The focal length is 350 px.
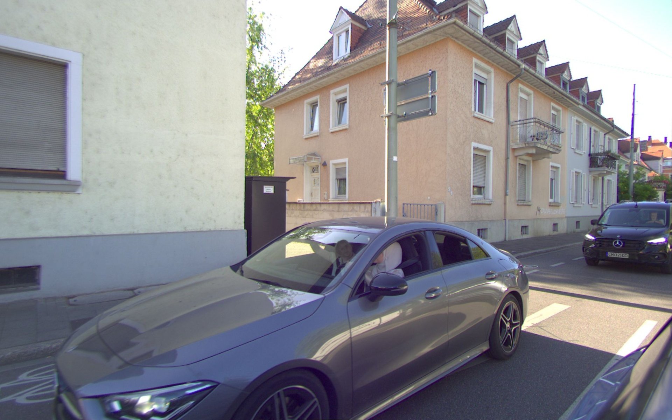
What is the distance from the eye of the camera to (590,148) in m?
23.2

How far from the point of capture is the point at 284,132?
66.0 feet

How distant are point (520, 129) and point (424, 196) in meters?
6.73

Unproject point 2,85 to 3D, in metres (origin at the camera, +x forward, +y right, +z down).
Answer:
(4.96, -4.69, -1.66)

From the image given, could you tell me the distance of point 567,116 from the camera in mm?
20028

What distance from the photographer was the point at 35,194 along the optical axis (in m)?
5.10

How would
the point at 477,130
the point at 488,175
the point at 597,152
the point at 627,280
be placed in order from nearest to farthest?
the point at 627,280
the point at 477,130
the point at 488,175
the point at 597,152

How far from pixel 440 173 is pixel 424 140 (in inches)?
53.6

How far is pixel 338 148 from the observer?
16.5 meters

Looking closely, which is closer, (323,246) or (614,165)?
(323,246)

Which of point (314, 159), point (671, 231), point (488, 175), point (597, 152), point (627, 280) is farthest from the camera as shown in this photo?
point (597, 152)

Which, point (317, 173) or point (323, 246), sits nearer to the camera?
point (323, 246)

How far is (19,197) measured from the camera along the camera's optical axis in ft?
16.4

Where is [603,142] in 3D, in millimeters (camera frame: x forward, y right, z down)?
(24992, 19573, -4364)

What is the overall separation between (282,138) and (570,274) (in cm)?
1583

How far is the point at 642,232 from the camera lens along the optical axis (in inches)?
332

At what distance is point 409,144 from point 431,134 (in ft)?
3.32

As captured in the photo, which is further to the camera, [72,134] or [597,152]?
[597,152]

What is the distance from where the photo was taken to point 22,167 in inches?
202

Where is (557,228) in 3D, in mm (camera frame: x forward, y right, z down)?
(19198, 12481, 1207)

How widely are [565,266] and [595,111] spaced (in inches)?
715

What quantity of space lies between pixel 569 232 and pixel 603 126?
1110 centimetres

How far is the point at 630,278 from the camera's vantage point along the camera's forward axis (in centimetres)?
758
